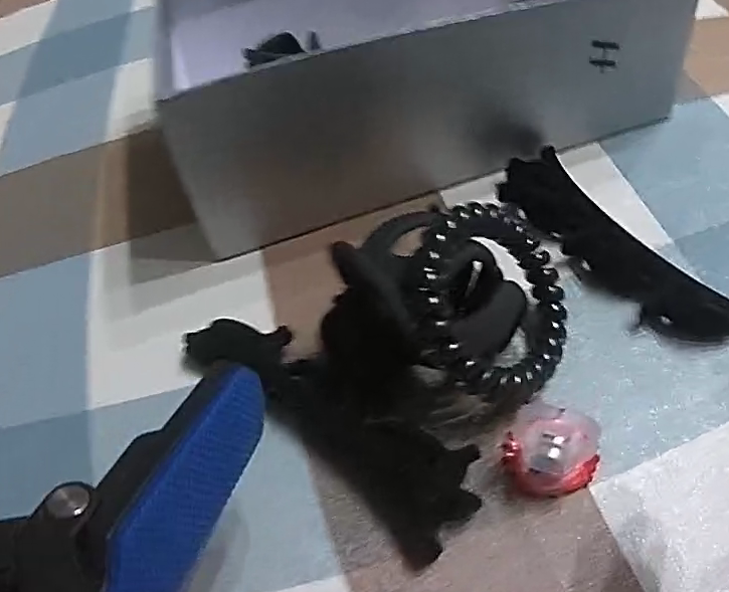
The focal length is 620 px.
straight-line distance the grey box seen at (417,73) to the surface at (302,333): 3 inches.
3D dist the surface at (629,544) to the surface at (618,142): 6 inches.
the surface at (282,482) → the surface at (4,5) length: 16 inches.
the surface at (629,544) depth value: 5 inches.
